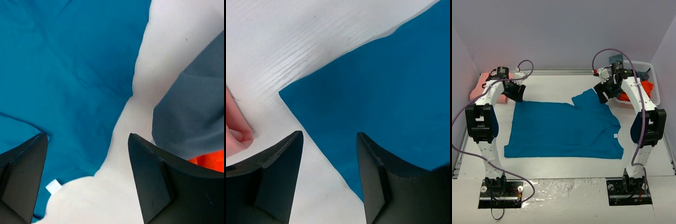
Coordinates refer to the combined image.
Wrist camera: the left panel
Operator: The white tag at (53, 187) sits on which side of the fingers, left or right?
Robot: Left
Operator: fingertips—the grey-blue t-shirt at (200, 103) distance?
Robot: 98 mm
